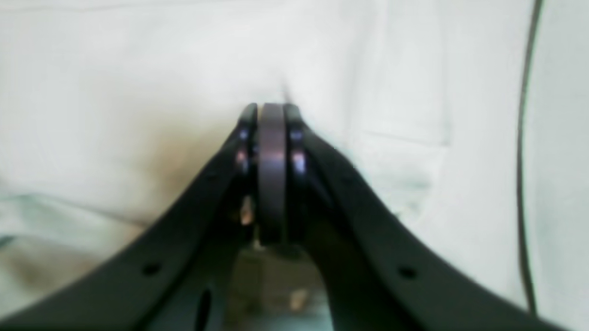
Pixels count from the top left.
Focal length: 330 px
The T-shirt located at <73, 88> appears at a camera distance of 0.143 metres.
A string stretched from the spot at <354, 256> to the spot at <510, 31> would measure 0.126 metres.
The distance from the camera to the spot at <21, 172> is 0.135 metres.
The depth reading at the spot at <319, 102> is 0.139 metres.
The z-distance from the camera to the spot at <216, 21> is 0.144 metres.
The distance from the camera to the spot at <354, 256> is 0.069 metres.
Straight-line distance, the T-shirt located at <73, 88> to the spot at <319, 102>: 0.112 metres.
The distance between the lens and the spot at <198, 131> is 0.144 metres.
